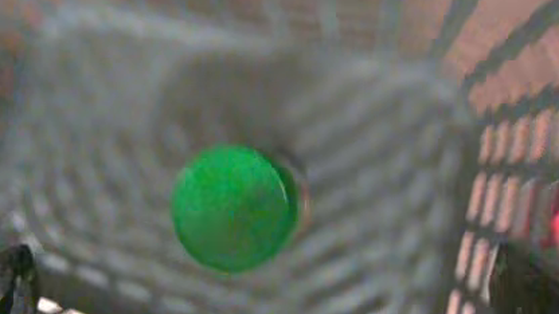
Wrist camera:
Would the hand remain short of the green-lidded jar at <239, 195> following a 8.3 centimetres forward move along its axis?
yes
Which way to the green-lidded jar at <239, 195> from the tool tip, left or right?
left
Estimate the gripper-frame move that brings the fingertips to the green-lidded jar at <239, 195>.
left: 1.5 centimetres, then down: 6.4 centimetres, then forward: 11.5 centimetres
